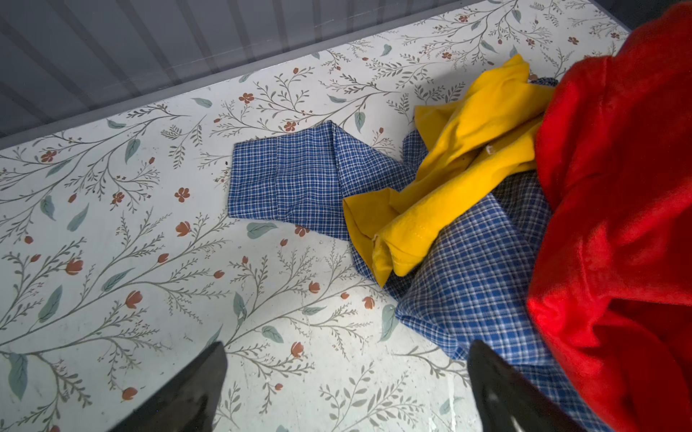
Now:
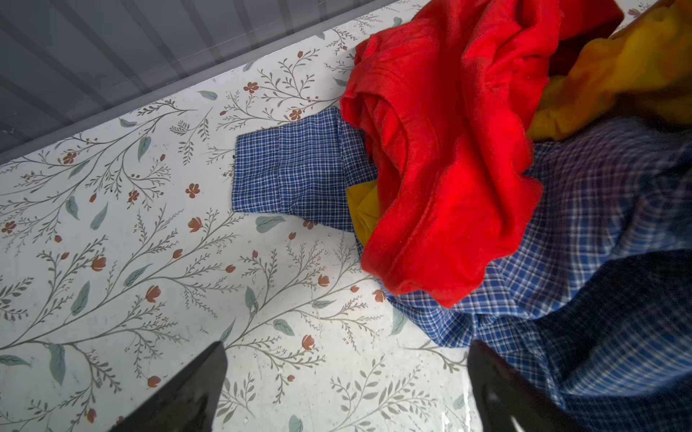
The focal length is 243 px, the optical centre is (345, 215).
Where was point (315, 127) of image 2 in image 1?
[312, 139]
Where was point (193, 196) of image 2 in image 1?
[182, 200]
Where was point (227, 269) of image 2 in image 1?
[215, 274]
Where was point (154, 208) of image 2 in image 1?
[140, 211]
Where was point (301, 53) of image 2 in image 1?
[296, 70]
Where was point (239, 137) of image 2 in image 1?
[237, 145]
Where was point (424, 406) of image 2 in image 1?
[412, 412]
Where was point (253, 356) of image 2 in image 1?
[240, 365]
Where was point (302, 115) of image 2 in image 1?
[296, 127]
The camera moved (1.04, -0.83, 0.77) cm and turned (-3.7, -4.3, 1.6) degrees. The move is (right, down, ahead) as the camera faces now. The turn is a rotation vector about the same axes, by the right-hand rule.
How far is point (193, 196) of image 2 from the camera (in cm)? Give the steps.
Same point in image 1: (182, 200)
Lens distortion: small
Without the rotation = (182, 200) rotated by (3.7, 4.3, -1.6) degrees = (206, 189)
Disparity in x = 206 - 193 = 13 px
Pixels from centre = 206 - 345 = -139 px
Depth = (focal length * move right - pixels from centre * move ahead) / disparity = (243 * 1.04 - (-139) * 0.77) / 13 = (252.72 - (-107.03)) / 13 = 359.75 / 13 = 27.7 cm
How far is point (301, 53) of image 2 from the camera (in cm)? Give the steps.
Same point in image 1: (296, 70)
Lens distortion: small, but non-square pixels can throw off triangulation
Depth ~ 33.2 cm
